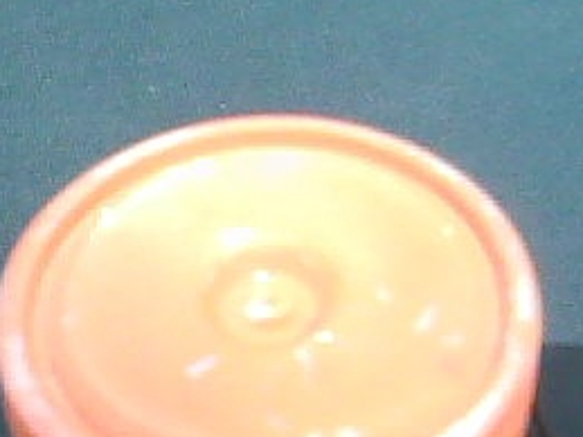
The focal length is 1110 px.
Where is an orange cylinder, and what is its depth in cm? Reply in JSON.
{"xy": [268, 323], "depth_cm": 9.0}
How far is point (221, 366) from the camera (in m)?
0.087
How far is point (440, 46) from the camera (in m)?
0.576
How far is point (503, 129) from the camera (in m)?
0.536
